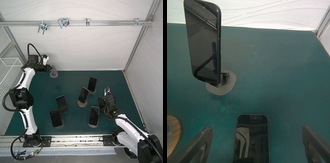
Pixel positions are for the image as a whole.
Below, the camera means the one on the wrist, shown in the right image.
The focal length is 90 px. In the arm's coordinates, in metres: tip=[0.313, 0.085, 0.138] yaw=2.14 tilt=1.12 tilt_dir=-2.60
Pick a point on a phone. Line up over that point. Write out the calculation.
Phone: pixel (251, 139)
Spot straight below the gripper: (252, 142)
Gap right in the picture ≈ -0.002 m
Gap up in the picture ≈ 0.005 m
Picture right, in the arm's axes = (cos(yaw), sin(yaw)) = (cos(2.14), sin(2.14)) = (-0.539, 0.842)
Picture up, in the arm's axes = (-sin(yaw), cos(yaw)) = (-0.842, -0.539)
Move = gap right × picture right + gap up × picture up = -0.002 × (-0.539, 0.842) + 0.005 × (-0.842, -0.539) = (-0.003, -0.004) m
Target = tip + move = (0.313, 0.085) + (-0.003, -0.004) = (0.310, 0.081) m
Distance to move = √((-0.003)² + (-0.004)²) = 0.005 m
Lined up to begin with (within 0.02 m)? 0.005 < 0.02, so yes
